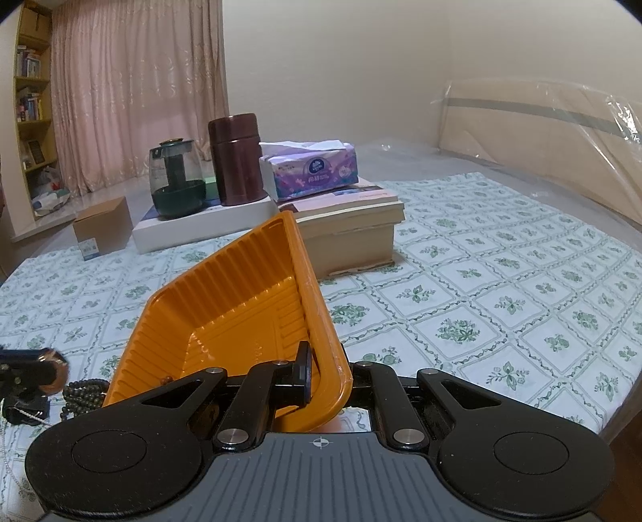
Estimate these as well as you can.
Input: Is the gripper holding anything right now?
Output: Yes, it appears to be gripping the edge of an orange plastic basket.
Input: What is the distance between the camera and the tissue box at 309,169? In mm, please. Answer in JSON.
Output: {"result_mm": 422}
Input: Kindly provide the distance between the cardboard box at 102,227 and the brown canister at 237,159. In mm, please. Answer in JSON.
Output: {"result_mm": 366}
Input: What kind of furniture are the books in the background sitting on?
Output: Bookshelf
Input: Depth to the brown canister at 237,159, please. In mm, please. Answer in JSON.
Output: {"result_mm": 580}
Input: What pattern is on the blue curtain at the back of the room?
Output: The curtain is pink, with small speckles.
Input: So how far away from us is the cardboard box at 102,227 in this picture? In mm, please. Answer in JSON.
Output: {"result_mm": 570}
